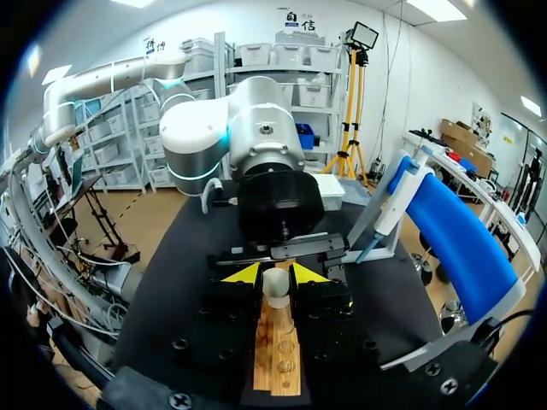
- Which one is more distant from the lens: point [414, 110] or point [244, 260]?
= point [414, 110]
- Can you tell how far point [373, 207] is from the camera? Answer in mm.
= 299
- Give me the depth of point [311, 189]. Answer in mm.
= 125
- distance from point [311, 189] to point [373, 207]? Answer in mm.
= 233
- please estimate depth for point [134, 185]
Answer in mm.
= 2052
- How far off is point [394, 254] from whoever took this picture? Answer in mm.
= 389
- Depth to point [143, 92], please. Answer in mm.
= 1368
